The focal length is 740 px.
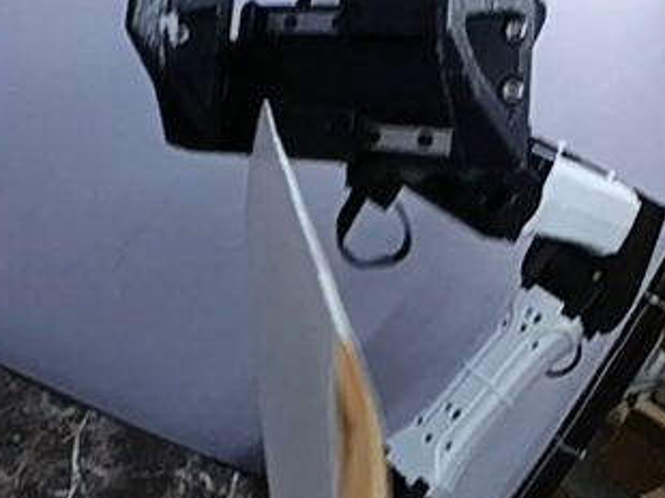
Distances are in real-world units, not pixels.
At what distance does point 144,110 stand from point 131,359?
27.4 centimetres

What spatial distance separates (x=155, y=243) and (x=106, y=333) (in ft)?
0.39

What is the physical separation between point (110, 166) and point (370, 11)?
0.53 meters

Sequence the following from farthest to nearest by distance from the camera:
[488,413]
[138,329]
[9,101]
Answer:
[138,329]
[9,101]
[488,413]

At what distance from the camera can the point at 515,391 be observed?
57.4 centimetres

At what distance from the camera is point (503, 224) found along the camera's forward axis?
39.1cm

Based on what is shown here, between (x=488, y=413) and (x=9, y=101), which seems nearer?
(x=488, y=413)

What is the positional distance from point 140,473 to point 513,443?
0.44 metres

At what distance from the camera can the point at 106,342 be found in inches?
30.82

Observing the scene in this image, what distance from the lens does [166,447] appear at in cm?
73.0

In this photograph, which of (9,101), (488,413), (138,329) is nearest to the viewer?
(488,413)

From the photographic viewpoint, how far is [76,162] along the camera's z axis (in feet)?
2.40

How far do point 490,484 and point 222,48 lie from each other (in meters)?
0.73

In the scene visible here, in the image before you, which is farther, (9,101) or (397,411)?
(397,411)

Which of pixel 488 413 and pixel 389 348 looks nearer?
pixel 488 413

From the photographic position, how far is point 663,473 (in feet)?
11.34

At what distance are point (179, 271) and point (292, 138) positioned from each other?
0.51 meters

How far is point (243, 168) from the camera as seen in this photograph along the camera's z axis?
2.419ft

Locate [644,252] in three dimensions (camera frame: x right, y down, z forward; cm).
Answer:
(25.0, 0.1, 55.6)

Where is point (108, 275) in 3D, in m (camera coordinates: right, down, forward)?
(-0.239, 0.028, 0.763)

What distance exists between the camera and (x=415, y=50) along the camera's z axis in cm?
26.4

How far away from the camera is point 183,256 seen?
76.1cm

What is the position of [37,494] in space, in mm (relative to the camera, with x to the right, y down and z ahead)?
(-250, 208, 567)
